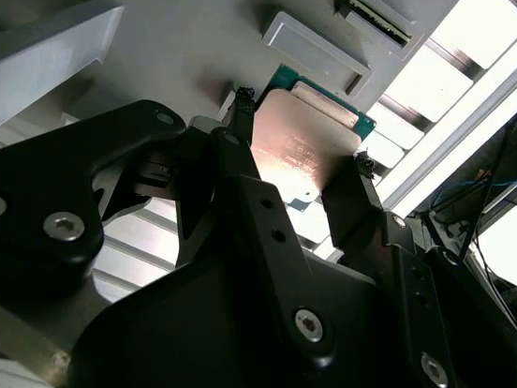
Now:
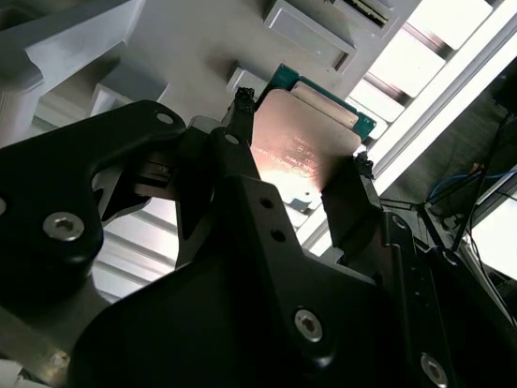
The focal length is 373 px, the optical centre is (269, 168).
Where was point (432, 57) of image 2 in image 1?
[457, 77]
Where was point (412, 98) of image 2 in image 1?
[433, 123]
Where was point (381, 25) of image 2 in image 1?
[403, 44]
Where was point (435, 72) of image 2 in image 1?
[461, 94]
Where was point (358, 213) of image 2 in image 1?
on the gripper
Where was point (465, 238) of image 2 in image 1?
[470, 247]
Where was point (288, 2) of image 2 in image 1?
[291, 15]
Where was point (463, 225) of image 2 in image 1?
[469, 234]
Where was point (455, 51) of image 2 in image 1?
[485, 70]
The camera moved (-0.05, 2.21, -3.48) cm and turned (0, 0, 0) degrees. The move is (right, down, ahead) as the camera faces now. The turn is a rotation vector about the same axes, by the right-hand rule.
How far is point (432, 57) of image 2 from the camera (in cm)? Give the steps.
Match in image 1: (457, 77)
Lens distortion: small
Without the rotation = (457, 77) rotated by (0, 0, 0) degrees = (457, 77)
Shift in x = 457 - 432 = 25 px
Pixels from centre = 457 - 269 = 188 px
Depth = (focal length * move right - pixels from centre * move ahead) / shift = (373 * (-0.05) - 188 * (-3.48)) / 25 = (-18.65 - (-654.24)) / 25 = 635.59 / 25 = 25.4 cm
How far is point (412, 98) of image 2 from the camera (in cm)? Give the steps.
Match in image 1: (433, 123)
Lens distortion: small
Without the rotation = (433, 123) rotated by (0, 0, 0) degrees = (433, 123)
Shift in y = 123 - 98 = 25 px
Pixels from centre = 123 - 168 = -45 px
Depth = (focal length * move down - pixels from centre * move ahead) / shift = (373 * 2.21 - (-45) * (-3.48)) / 25 = (824.33 - 156.6) / 25 = 667.73 / 25 = 26.7 cm
